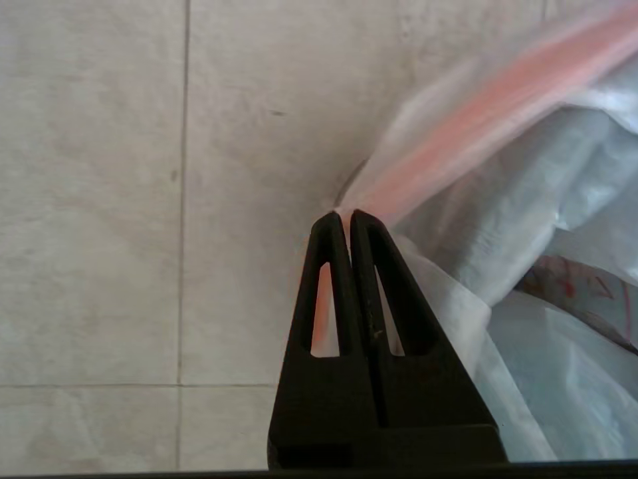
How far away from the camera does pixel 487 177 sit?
0.13 meters

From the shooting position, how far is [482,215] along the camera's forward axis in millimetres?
127

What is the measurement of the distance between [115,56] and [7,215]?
0.519ft

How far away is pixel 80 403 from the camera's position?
1.277ft

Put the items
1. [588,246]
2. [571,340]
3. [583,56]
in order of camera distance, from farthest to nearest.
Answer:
[571,340] → [588,246] → [583,56]

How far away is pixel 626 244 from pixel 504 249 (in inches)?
3.04

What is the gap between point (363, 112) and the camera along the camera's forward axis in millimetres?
381

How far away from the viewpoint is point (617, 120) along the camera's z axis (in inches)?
4.60

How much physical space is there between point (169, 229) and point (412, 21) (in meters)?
0.28

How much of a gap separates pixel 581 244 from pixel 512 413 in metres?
0.08

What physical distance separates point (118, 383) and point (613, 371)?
38.1 centimetres

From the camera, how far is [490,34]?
0.39m

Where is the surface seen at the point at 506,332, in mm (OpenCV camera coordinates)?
(92, 46, 213)

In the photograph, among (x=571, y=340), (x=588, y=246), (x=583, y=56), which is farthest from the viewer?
(x=571, y=340)

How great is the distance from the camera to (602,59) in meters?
0.11

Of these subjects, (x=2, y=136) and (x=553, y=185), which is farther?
(x=2, y=136)

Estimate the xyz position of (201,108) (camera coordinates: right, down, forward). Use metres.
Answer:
(-0.099, -0.110, 0.361)

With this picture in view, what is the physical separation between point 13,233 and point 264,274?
21.3 centimetres

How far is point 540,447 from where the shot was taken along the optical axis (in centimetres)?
17.4

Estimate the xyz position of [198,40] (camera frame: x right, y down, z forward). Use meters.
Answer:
(-0.099, -0.162, 0.352)

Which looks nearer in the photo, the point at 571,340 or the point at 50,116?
the point at 571,340

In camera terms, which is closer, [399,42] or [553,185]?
[553,185]

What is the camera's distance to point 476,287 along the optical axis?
0.13 m
